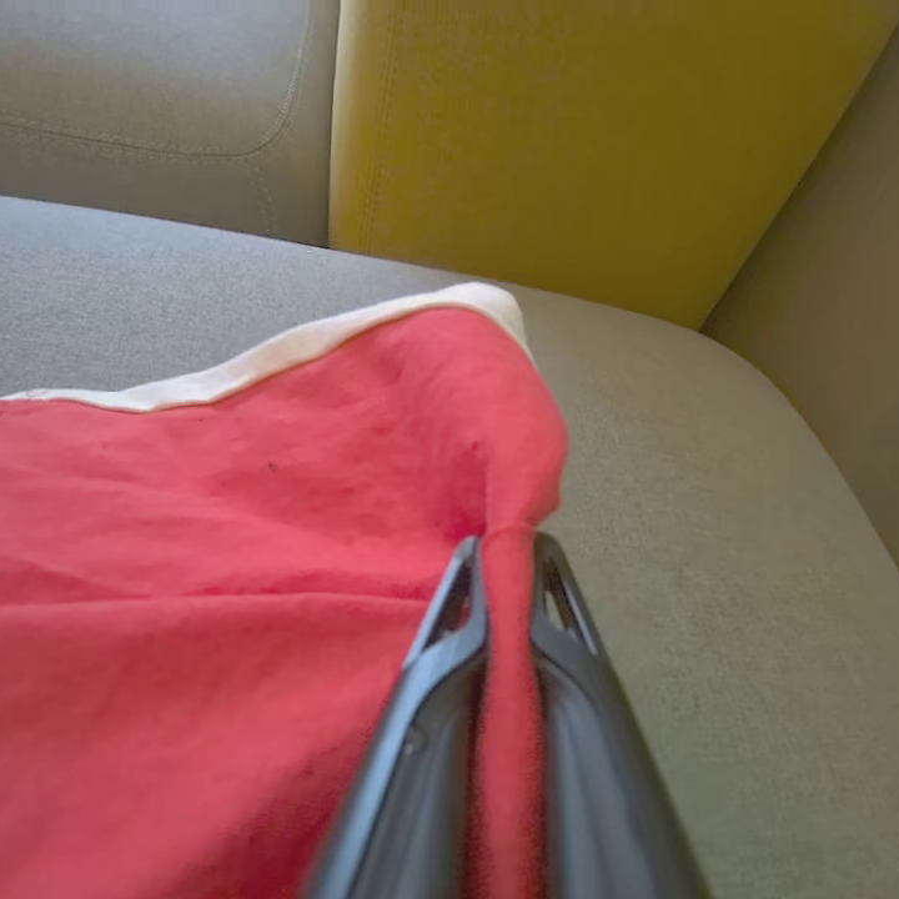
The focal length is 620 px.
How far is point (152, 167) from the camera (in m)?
0.444
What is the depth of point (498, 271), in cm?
44.3
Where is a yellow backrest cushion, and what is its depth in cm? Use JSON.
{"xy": [577, 139], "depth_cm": 37.3}
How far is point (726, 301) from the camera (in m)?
0.475
